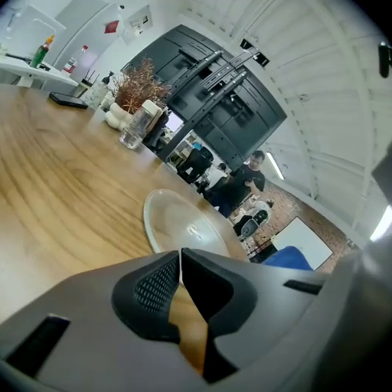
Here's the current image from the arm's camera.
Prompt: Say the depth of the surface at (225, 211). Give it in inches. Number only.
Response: 66.2

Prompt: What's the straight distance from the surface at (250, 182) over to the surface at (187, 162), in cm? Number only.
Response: 144.8

